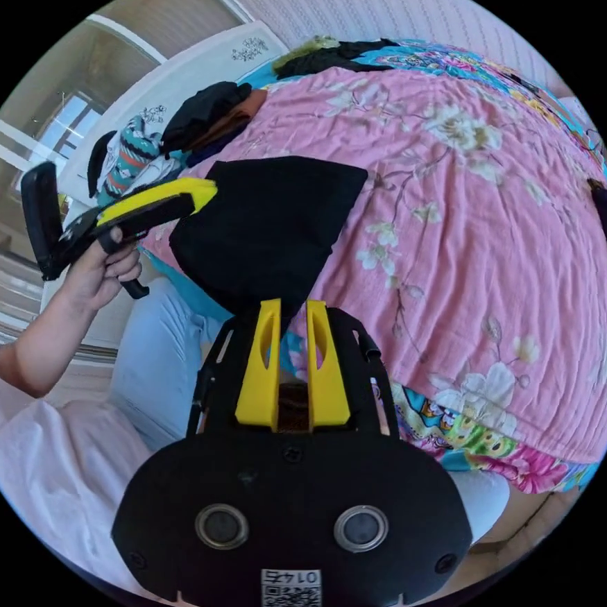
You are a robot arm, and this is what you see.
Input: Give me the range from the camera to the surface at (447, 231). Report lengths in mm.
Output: approximately 191 millimeters
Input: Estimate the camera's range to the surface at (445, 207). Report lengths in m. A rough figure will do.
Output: approximately 0.20 meters
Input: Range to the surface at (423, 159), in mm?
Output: approximately 221 millimeters
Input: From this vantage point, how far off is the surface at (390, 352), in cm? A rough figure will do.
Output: approximately 19 centimeters
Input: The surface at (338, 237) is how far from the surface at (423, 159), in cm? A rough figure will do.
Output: approximately 20 centimeters
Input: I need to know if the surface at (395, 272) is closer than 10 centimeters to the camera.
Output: no
